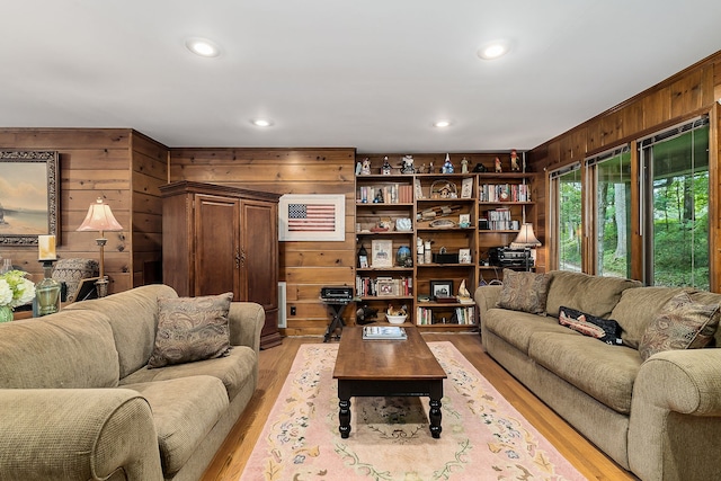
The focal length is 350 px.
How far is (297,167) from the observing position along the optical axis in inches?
172

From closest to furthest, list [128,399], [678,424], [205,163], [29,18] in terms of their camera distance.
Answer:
[128,399]
[678,424]
[29,18]
[205,163]

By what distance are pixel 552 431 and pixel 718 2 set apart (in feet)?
8.18

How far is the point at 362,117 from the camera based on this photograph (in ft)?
10.9

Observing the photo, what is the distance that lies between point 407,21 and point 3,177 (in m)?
4.18

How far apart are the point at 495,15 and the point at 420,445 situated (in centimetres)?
240

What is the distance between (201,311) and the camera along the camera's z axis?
87.7 inches

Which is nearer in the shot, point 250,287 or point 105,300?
point 105,300

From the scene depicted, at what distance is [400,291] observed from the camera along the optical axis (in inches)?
179

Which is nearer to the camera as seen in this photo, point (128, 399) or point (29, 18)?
point (128, 399)

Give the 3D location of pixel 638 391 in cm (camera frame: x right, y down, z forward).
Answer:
(136, 74, 170)

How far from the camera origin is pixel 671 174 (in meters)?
2.70

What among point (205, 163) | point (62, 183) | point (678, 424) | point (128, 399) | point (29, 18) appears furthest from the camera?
point (205, 163)

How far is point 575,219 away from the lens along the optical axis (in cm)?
386

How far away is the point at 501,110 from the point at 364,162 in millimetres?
1830

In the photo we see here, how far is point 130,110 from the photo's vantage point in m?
3.11

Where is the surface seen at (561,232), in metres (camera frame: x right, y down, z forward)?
(2.40, -0.09, 4.14)

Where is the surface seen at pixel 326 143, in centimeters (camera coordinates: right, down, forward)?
(-42, -118, 420)

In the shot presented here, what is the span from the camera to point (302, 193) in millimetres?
4371

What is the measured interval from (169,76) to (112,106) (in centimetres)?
97

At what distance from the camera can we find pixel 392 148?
4.41m

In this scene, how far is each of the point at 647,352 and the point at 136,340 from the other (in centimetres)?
293

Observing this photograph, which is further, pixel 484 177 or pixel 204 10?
pixel 484 177
